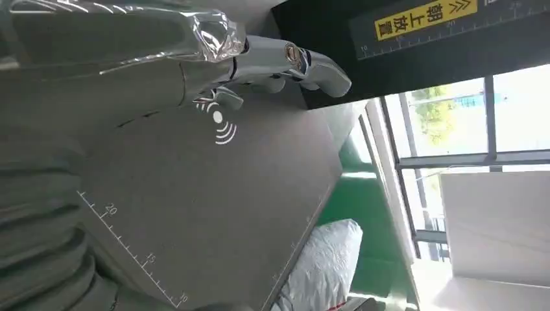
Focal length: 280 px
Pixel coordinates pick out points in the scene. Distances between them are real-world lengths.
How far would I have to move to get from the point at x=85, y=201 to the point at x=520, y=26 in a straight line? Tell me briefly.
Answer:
Roughly 39.5 centimeters in a straight line.
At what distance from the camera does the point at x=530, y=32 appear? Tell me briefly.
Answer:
Depth: 26.2 centimeters.
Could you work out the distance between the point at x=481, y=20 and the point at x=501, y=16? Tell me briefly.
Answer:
approx 1.6 centimeters
